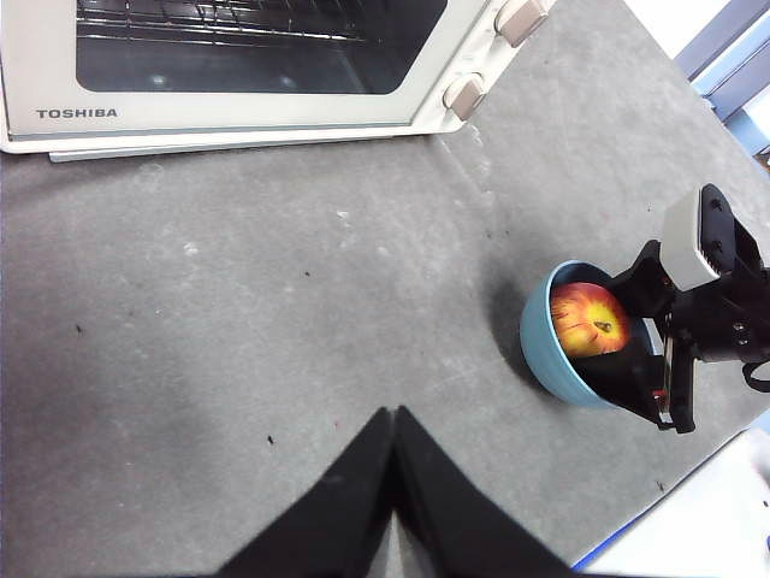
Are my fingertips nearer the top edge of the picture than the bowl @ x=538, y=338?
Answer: No.
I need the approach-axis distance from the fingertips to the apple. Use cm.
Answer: Approximately 26.6 centimeters.
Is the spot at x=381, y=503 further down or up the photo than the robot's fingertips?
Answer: Down.
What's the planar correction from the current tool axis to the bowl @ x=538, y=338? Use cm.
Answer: 10.3 centimeters right, 10.0 centimeters down.
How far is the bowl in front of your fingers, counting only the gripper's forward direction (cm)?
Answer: Approximately 25.2 centimeters.
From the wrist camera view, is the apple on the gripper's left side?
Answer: No.
